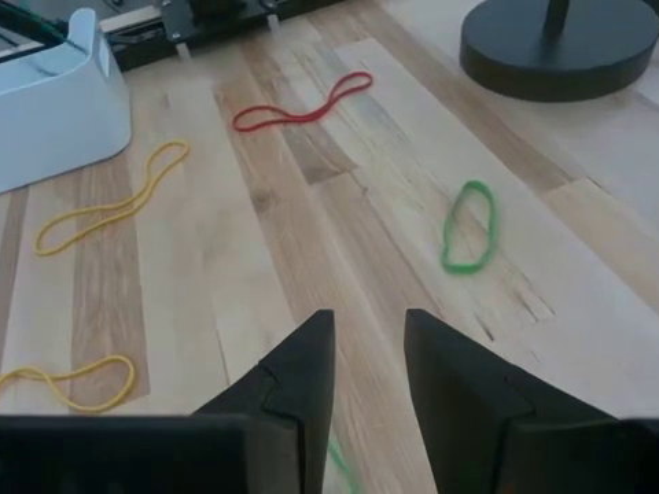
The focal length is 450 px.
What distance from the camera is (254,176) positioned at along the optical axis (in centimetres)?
34.9

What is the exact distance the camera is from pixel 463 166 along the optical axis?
0.319m

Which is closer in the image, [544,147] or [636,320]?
[636,320]

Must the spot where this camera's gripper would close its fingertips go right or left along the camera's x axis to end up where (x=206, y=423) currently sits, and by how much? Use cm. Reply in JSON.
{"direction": "left", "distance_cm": 2.0}

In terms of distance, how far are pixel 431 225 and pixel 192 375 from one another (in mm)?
171

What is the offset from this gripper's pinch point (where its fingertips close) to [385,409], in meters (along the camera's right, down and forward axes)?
(0.017, 0.061, 0.110)

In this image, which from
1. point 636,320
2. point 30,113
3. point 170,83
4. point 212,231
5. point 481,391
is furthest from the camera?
point 170,83

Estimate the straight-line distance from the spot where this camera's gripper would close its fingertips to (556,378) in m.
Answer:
0.153

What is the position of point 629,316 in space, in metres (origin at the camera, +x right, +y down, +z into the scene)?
(0.156, 0.036, 0.230)

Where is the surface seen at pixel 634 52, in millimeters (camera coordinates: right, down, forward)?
(228, -145, 331)

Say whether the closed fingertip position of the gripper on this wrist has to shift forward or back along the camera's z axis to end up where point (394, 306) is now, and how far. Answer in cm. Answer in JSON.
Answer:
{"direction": "forward", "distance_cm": 14.6}

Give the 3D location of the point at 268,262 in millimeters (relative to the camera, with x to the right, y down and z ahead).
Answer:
(-40, 10, 291)

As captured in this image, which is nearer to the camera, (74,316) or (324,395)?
(324,395)

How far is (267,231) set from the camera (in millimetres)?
309

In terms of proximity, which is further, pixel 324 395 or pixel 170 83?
pixel 170 83

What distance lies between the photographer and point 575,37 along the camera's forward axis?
35.6 cm

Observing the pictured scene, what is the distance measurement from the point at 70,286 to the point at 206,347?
0.121m

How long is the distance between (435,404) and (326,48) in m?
0.448

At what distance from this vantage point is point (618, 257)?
0.252 meters

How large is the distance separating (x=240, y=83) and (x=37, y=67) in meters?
0.203

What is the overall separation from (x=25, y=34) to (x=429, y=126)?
0.412 m

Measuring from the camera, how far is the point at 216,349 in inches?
10.04

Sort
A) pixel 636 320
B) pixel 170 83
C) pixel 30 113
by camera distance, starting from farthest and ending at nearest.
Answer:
pixel 170 83 → pixel 30 113 → pixel 636 320

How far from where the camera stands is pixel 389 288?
26.3 centimetres

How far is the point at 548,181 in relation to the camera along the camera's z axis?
298mm

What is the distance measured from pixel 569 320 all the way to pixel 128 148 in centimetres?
37.4

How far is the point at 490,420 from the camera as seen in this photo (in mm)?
62
